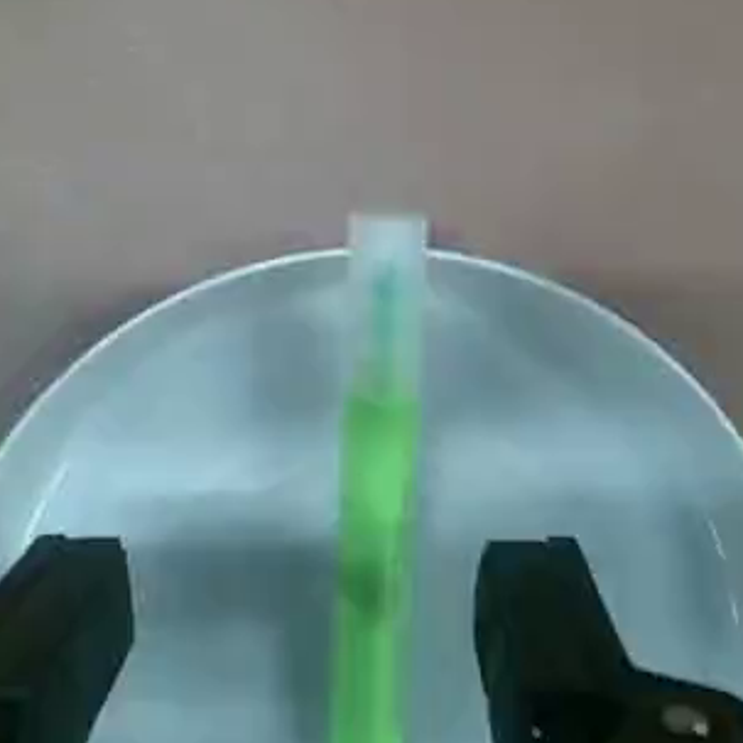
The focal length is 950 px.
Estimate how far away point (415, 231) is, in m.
0.190
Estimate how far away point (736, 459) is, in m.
0.202
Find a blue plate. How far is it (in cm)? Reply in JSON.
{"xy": [143, 432], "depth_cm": 20.6}
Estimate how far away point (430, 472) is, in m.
0.210
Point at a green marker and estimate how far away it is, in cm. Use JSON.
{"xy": [369, 579], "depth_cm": 20.0}
